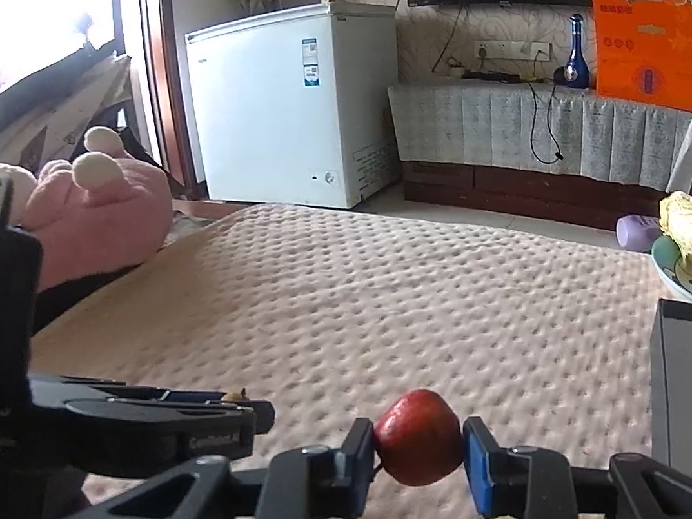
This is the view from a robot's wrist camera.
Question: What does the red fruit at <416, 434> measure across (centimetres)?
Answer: 2.5 cm.

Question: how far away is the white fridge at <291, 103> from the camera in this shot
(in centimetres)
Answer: 177.8 cm.

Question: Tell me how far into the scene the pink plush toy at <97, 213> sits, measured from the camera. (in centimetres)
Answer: 45.3 cm.

